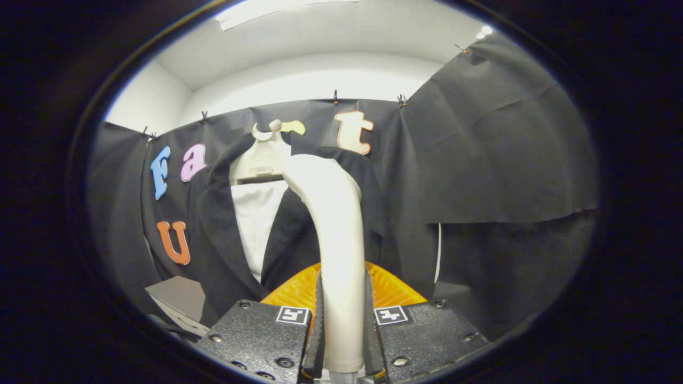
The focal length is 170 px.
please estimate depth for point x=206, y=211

22.2 cm

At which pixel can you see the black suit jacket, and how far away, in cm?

x=224, y=239, 21.3 cm

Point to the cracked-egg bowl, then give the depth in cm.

The camera can't see the cracked-egg bowl from here.

